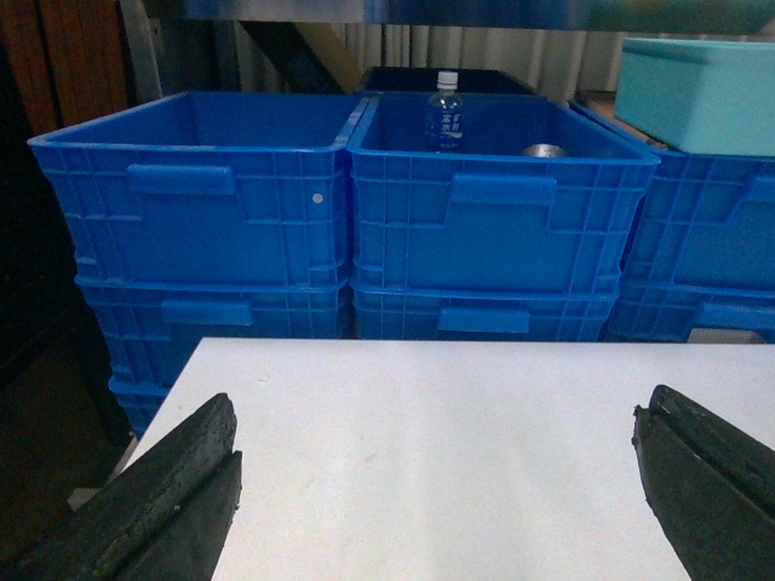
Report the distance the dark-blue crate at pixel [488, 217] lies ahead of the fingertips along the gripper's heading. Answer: 41.3cm forward.
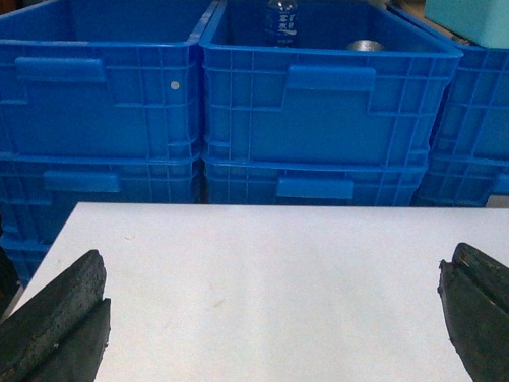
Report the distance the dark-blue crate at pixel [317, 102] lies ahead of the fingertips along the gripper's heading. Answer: 41.3cm forward.
